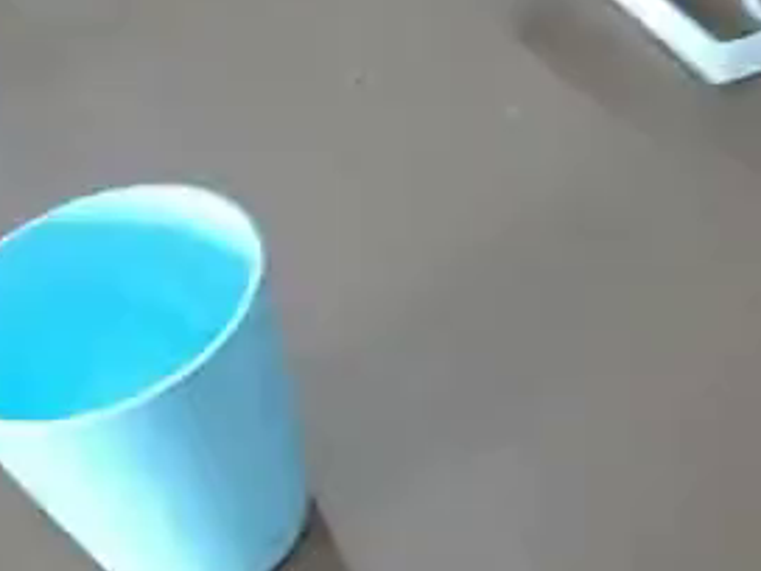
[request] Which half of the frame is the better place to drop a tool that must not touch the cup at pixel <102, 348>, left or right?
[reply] Right
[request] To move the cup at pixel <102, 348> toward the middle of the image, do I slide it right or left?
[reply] Right
